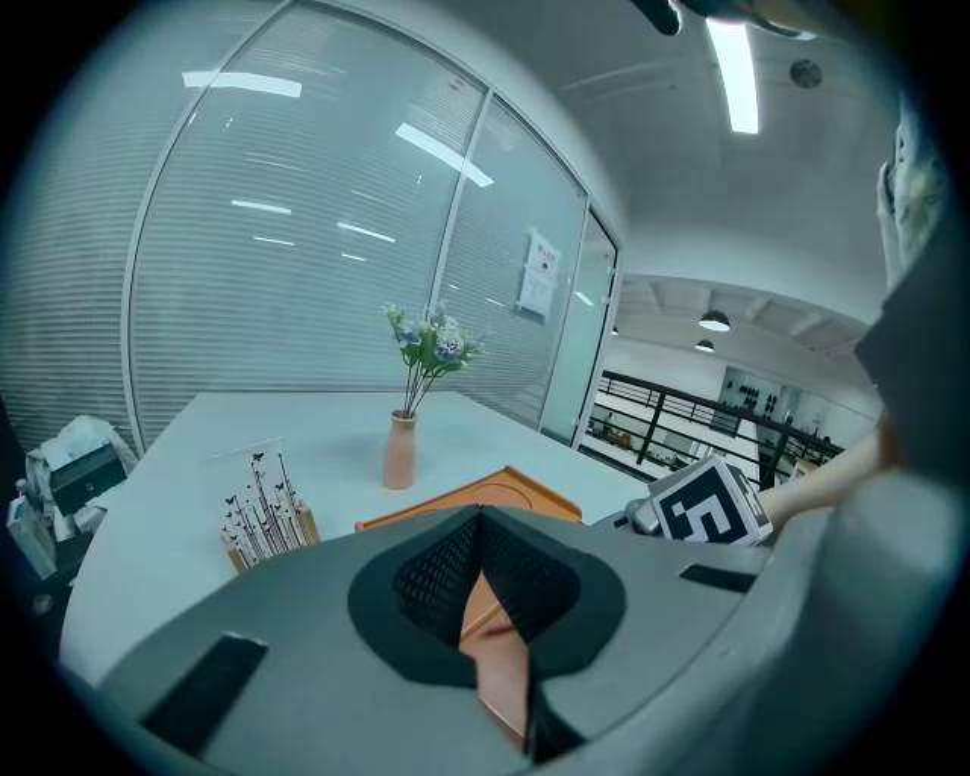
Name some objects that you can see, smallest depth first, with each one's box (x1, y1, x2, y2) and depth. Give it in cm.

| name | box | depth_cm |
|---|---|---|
| blue flower bouquet | [383, 305, 482, 418] | 32.3 |
| orange plastic tray | [355, 467, 582, 641] | 32.4 |
| pink vase | [383, 411, 417, 490] | 35.8 |
| white paper sheet | [518, 230, 561, 317] | 134.6 |

